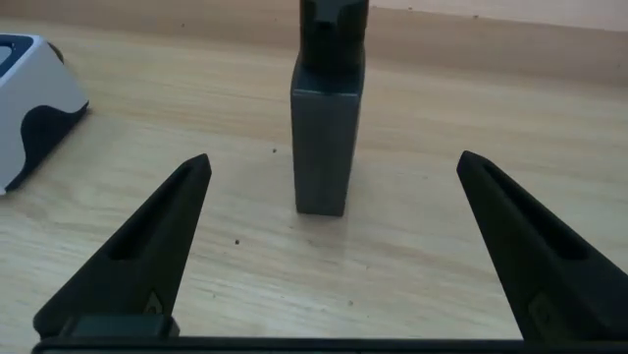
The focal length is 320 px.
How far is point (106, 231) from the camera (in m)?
0.21
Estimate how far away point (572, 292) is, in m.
0.07
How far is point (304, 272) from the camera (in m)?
0.20
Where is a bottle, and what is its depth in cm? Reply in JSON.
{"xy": [329, 128], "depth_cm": 16.4}
